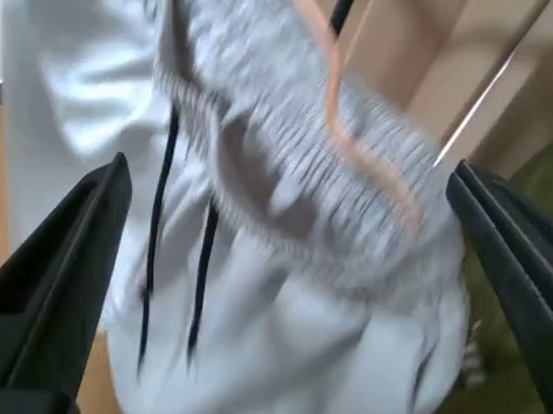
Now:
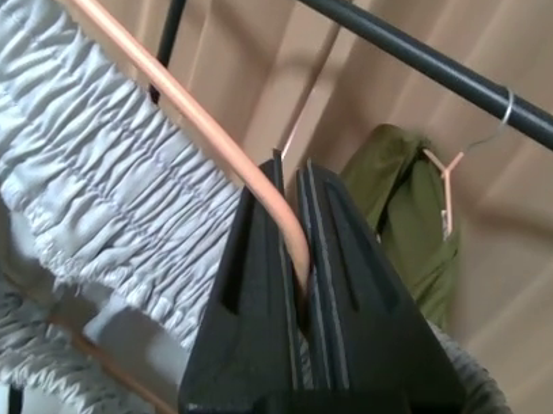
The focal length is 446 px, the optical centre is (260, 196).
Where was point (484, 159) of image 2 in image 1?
out of view
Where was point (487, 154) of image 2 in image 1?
out of view
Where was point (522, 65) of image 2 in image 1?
out of view
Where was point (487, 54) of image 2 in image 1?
out of view
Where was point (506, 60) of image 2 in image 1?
out of view
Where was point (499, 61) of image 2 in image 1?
out of view
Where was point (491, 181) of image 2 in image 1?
out of view
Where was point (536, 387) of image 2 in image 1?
out of view
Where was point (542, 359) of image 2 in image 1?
out of view
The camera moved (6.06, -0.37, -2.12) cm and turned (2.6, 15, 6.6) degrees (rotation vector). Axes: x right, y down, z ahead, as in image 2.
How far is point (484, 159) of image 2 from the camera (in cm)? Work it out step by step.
Match in image 1: out of view, so can't triangulate
Estimated depth ≈ 55.4 cm
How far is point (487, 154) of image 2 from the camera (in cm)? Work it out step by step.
Match in image 1: out of view, so can't triangulate
Estimated depth ≈ 55.1 cm
